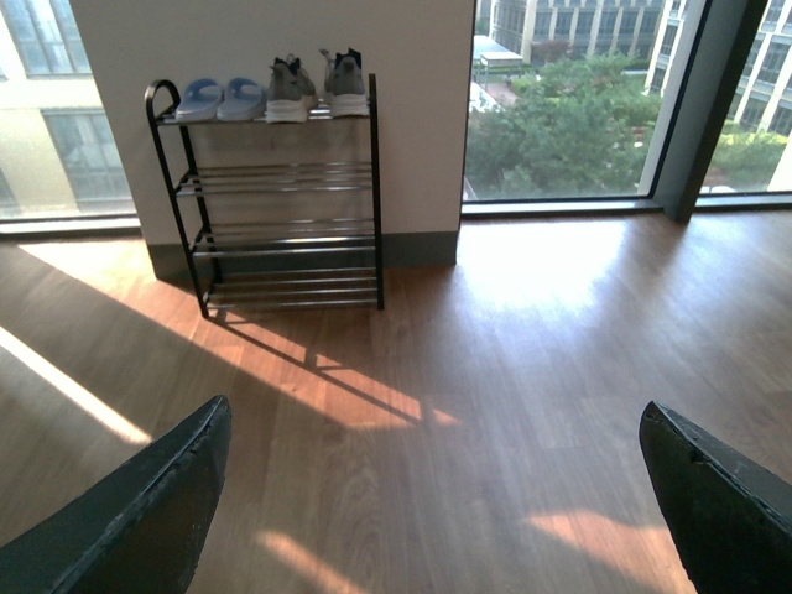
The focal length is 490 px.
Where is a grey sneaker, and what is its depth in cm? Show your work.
Pixel: (344, 87)
Edges: (324, 86), (362, 81)
Span in the image = √((362 - 324)² + (86 - 81)²) = 38 px
Real span ≈ 8.7 cm
Depth = focal length · real span / span in the image = 490 · 8.7 / 38 = 112.2 cm
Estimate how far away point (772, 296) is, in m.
1.393
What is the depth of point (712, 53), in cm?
148.7
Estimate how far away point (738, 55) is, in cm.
145.0
